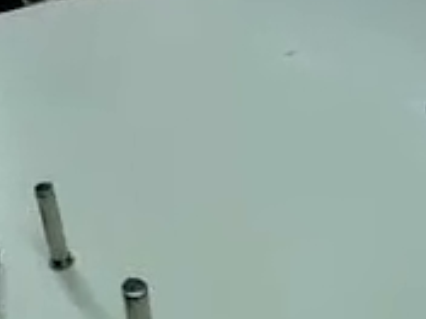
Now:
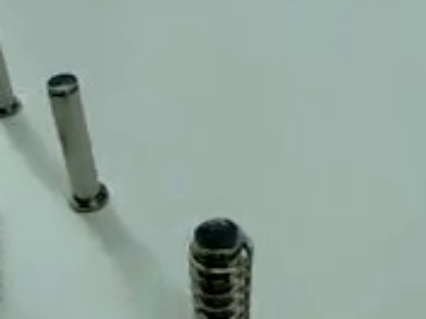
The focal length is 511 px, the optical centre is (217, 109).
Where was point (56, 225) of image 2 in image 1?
out of view
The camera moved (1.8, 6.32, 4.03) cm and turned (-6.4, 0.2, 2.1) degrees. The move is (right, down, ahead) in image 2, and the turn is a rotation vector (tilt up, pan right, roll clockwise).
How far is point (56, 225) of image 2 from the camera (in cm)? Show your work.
Same point in image 1: out of view, so can't triangulate
Estimated depth ~ 19.8 cm
